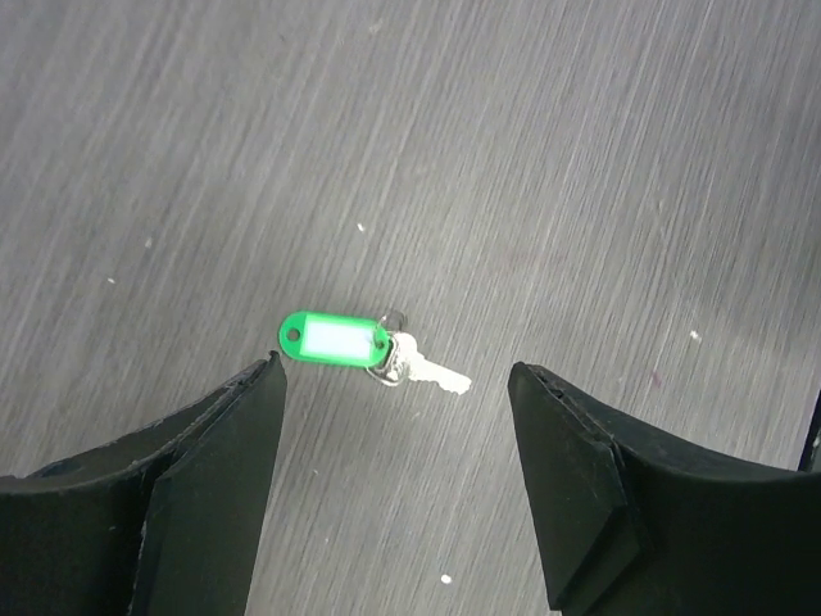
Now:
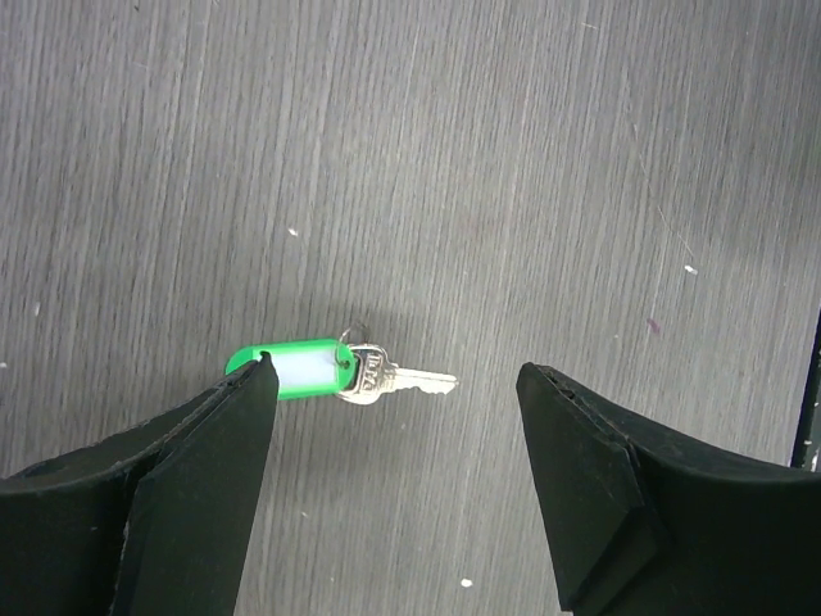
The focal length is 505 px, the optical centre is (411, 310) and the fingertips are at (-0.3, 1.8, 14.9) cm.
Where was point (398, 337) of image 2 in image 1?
[429, 334]
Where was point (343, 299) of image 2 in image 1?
[389, 291]
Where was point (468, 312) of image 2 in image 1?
[492, 327]
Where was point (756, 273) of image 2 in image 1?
[756, 354]
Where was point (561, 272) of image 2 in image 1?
[578, 311]
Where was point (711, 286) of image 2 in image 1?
[713, 356]
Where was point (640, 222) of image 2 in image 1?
[655, 284]
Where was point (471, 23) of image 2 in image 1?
[535, 95]
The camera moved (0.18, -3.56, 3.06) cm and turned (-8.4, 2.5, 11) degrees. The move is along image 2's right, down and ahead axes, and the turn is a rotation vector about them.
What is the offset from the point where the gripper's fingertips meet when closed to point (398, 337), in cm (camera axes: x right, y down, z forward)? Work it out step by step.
In image 1: (429, 334)
Lens distortion: small
Corrected for the turn = (429, 334) rotated by (8.4, -2.5, -11) degrees = (404, 258)
Disparity in y = 258 - 337 = -79 px
Pixels from centre = 258 - 310 = -52 px
Depth = (focal length * move down - pixels from centre * move ahead) / disparity = (505 * (-3.56) - (-52) * 3.06) / (-79) = (-1797.8 - (-159.12)) / (-79) = -1638.68 / (-79) = 20.7 cm
Right of the camera = (x - centre x) * depth / focal length = (398 - 411) * 20.7 / 505 = -0.5 cm
Down from the camera = (y - centre y) * depth / focal length = (337 - 310) * 20.7 / 505 = 1.1 cm
From the fingertips = (right, down, depth) - fingertips = (-0.5, 1.1, 20.7) - (-0.3, 1.8, 14.9) = (-0.2, -0.7, 5.8) cm
Between the fingers? no
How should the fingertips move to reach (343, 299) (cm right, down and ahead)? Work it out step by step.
In image 1: (389, 291)
Lens distortion: small
Corrected for the turn = (389, 291) rotated by (8.4, -2.5, -11) degrees = (356, 223)
Disparity in y = 223 - 299 = -76 px
Pixels from centre = 223 - 310 = -87 px
Depth = (focal length * move down - pixels from centre * move ahead) / disparity = (505 * (-3.56) - (-87) * 3.06) / (-76) = (-1797.8 - (-266.22)) / (-76) = -1531.58 / (-76) = 20.2 cm
Right of the camera = (x - centre x) * depth / focal length = (343 - 411) * 20.2 / 505 = -2.7 cm
Down from the camera = (y - centre y) * depth / focal length = (299 - 310) * 20.2 / 505 = -0.4 cm
From the fingertips = (right, down, depth) - fingertips = (-2.7, -0.4, 20.2) - (-0.3, 1.8, 14.9) = (-2.4, -2.2, 5.3) cm
Between the fingers? no
